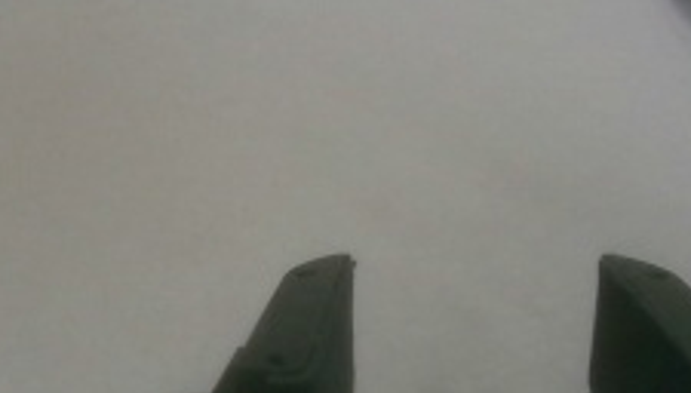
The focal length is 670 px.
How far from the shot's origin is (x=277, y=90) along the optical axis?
0.213m

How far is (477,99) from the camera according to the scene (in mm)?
199

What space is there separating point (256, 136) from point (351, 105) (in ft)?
0.097

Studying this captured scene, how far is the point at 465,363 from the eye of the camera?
15.1cm

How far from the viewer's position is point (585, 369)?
0.476 feet

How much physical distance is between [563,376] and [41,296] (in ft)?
0.435

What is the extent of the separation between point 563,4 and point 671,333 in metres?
0.170

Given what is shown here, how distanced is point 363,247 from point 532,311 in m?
0.046

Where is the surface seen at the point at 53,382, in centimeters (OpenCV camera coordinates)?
(-6.9, 4.5, 16.3)

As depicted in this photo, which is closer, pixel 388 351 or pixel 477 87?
pixel 388 351

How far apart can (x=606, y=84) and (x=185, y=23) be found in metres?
0.139

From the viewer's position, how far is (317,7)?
23.4cm

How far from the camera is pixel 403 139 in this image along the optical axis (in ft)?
0.637

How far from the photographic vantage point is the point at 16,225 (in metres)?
0.193

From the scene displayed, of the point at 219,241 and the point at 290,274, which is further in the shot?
the point at 219,241

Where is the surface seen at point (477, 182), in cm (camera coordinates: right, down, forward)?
(3.6, -0.4, 18.2)

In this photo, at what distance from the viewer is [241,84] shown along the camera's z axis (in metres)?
0.216

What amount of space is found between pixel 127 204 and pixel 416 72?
0.306 feet

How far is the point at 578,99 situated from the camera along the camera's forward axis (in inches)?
7.65

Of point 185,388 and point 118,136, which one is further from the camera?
point 118,136

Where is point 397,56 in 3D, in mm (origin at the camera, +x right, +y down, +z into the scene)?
(17, -44, 215)

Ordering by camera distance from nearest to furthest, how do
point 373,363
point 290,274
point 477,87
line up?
point 290,274 < point 373,363 < point 477,87

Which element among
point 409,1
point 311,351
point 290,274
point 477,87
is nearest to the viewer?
point 311,351
